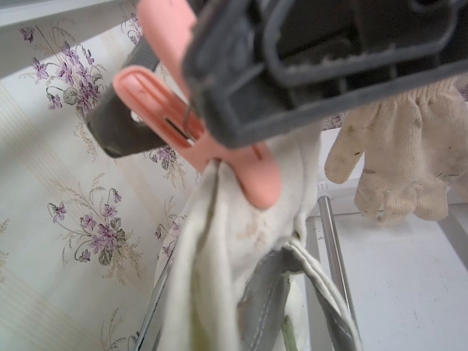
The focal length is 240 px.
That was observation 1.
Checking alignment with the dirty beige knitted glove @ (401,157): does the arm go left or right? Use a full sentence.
In the photo, the dirty beige knitted glove @ (401,157) is found to the right of the gripper.

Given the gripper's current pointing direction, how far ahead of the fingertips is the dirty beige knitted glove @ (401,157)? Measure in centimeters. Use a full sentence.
Ignoring sideways offset, the dirty beige knitted glove @ (401,157) is ahead of the fingertips along the gripper's axis by 16.8 centimeters.

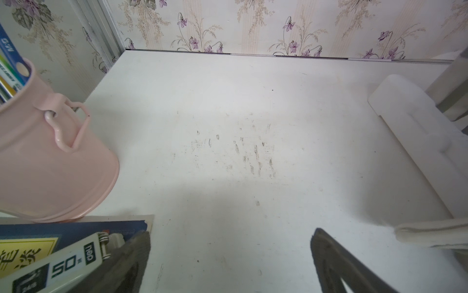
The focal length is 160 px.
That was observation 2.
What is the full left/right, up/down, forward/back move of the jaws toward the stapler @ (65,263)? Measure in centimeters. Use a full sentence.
To touch the stapler @ (65,263), the robot must shift its gripper 11.0 centimeters to the left, 2.7 centimeters down and 0.1 centimeters forward.

